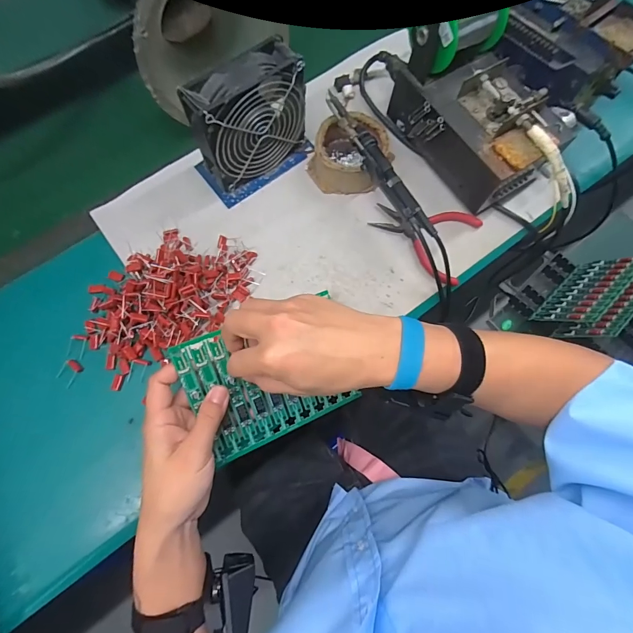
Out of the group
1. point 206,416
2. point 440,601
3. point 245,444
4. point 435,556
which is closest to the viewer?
point 440,601

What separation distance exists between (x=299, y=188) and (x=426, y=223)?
165mm

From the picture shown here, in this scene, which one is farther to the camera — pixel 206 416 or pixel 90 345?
pixel 90 345

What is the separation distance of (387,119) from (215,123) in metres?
0.231

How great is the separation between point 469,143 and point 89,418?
48.7 centimetres

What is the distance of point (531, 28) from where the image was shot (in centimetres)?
42.1

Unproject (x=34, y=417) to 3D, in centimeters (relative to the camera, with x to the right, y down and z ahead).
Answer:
(-28.4, 10.2, 37.3)

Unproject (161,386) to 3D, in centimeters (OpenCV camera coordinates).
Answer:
(-13.7, 6.2, 32.8)

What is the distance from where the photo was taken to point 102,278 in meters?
0.409

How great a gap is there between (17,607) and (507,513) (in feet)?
1.405

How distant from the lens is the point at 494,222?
0.444m

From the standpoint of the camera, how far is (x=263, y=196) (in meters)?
0.451

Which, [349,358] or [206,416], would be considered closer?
[349,358]

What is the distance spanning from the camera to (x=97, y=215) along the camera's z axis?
0.423 metres

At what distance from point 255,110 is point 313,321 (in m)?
0.237

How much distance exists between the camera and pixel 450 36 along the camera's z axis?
1.201ft

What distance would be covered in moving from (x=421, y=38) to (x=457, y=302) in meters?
0.345

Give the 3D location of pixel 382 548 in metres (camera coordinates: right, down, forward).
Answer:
(0.060, 0.209, 0.333)

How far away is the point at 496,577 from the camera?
9.04 inches

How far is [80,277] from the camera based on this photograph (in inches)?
15.99

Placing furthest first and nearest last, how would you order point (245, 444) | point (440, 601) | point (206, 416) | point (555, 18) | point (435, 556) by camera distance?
point (555, 18) > point (245, 444) > point (206, 416) > point (435, 556) > point (440, 601)

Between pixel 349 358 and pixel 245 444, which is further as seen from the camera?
pixel 245 444

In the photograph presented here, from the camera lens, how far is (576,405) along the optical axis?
0.284 meters
